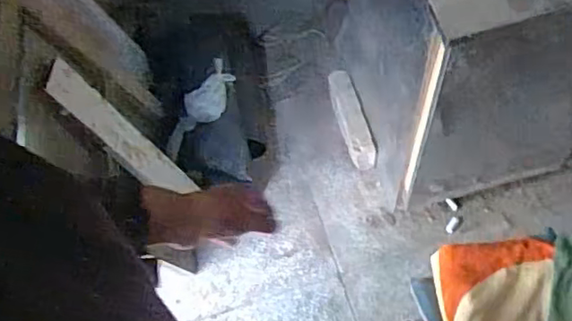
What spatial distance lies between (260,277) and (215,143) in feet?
1.080

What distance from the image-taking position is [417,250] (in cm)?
140.9

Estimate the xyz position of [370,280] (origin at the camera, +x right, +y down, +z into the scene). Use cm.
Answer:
(19.5, 27.5, 140.3)

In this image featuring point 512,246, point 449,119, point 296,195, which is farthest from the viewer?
point 296,195

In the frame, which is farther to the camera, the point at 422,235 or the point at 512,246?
the point at 422,235

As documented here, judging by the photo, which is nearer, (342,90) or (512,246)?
(512,246)

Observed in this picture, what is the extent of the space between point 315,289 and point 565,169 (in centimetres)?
64.9

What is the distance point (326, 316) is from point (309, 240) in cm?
18.2

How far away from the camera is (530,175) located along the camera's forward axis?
55.77 inches

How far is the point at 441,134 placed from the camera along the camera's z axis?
1.371m

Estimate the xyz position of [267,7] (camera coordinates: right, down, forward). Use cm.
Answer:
(-5.0, -41.9, 167.4)

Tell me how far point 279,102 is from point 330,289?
0.498 m

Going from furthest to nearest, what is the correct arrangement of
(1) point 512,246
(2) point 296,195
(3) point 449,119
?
(2) point 296,195, (3) point 449,119, (1) point 512,246

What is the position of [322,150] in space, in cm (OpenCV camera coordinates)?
(9.1, -2.6, 153.6)

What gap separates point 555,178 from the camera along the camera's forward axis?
1.432 metres

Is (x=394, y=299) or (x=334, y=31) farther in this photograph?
(x=334, y=31)

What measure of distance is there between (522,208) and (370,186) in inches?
13.96

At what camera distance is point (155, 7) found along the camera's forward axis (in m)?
1.702

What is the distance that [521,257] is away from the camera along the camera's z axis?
3.362 feet

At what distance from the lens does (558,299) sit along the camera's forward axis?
100.3 cm

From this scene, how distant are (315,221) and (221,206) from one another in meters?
0.889

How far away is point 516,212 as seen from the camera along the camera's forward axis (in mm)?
1431

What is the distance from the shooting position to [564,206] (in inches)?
55.84
